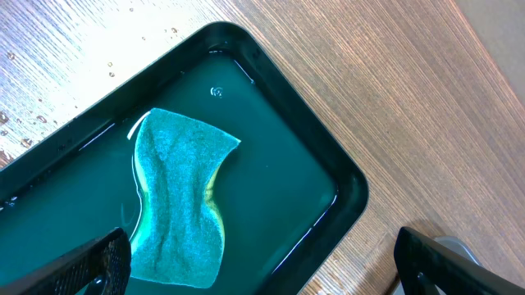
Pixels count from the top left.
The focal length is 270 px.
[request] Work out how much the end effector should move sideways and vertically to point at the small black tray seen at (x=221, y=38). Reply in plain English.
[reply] 0.032 m left and 0.058 m up, roughly.
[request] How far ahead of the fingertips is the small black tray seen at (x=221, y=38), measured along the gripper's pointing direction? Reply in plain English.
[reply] That'd be 0.155 m.
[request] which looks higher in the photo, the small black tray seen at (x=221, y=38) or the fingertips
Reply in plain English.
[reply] In the photo, the small black tray seen at (x=221, y=38) appears higher than the fingertips.
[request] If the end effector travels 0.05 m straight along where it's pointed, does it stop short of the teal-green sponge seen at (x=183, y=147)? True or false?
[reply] true
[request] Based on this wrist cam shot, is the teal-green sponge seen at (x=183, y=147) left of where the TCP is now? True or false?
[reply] true
